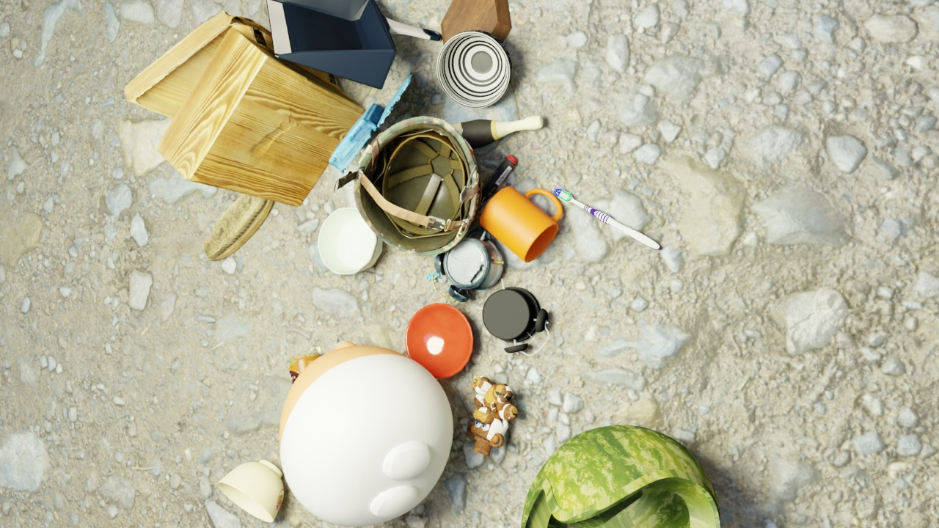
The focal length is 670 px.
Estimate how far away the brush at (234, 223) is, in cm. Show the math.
Edge pixels: (261, 198), (209, 259)
Real span across the view ~ 15.4 cm
Span in the image = sqrt((261 - 209)**2 + (259 - 198)**2) = 80 px
Depth = focal length * real span / span in the image = 670 * 15.4 / 80 = 129.0 cm
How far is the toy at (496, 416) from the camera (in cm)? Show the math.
Edge pixels: (492, 382), (485, 455)
Real span across the view ~ 11.5 cm
Span in the image = sqrt((492 - 485)**2 + (455 - 382)**2) = 73 px
Depth = focal length * real span / span in the image = 670 * 11.5 / 73 = 105.5 cm
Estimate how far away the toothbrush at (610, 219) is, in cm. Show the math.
Edge pixels: (554, 190), (660, 249)
Real span across the view ~ 18.5 cm
Span in the image = sqrt((660 - 554)**2 + (249 - 190)**2) = 121 px
Depth = focal length * real span / span in the image = 670 * 18.5 / 121 = 102.4 cm
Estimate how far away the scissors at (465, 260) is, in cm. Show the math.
Edge pixels: (433, 262), (491, 262)
Real span across the view ~ 9.6 cm
Span in the image = 491 - 433 = 58 px
Depth = focal length * real span / span in the image = 670 * 9.6 / 58 = 110.9 cm
